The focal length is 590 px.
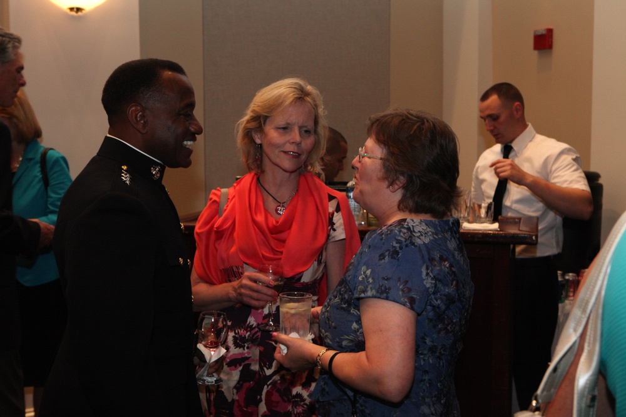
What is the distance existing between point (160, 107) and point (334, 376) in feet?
2.87

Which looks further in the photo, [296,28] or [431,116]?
[296,28]

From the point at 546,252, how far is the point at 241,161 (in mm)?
2461

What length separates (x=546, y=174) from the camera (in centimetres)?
424

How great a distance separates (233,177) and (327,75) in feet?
4.61

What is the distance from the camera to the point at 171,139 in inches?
63.7

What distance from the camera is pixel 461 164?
243 inches

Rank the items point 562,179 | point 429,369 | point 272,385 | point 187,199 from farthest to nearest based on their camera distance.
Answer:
1. point 187,199
2. point 562,179
3. point 272,385
4. point 429,369

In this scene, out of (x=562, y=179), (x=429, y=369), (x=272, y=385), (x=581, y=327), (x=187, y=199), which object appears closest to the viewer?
(x=581, y=327)

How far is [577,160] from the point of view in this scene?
13.8 ft

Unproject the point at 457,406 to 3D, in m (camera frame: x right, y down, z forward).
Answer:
(0.44, 0.60, 1.79)

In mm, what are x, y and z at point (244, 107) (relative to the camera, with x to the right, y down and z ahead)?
(-655, -969, 5633)

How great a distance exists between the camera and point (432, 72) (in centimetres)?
619

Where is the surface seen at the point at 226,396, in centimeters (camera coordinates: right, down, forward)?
(-34, 74, 231)

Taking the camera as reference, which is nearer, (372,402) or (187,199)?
(372,402)

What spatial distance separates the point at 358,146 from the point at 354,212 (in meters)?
2.69

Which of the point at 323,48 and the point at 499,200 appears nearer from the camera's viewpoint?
the point at 499,200

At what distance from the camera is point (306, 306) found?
6.08ft

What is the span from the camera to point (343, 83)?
5949 millimetres

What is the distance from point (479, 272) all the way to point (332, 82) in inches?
134

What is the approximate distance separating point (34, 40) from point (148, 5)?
1.01 meters

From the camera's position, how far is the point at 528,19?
5809 millimetres

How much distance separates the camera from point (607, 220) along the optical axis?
16.0 feet
